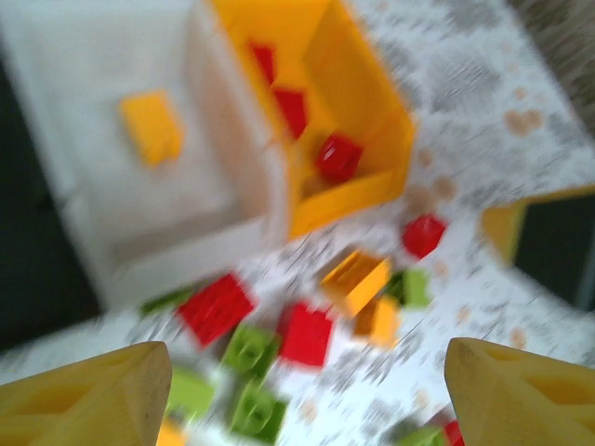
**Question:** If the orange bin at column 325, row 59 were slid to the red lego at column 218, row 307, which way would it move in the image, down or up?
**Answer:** down

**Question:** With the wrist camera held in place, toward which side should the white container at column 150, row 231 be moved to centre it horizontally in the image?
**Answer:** right

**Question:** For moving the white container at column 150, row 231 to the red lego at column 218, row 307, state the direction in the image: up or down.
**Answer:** down

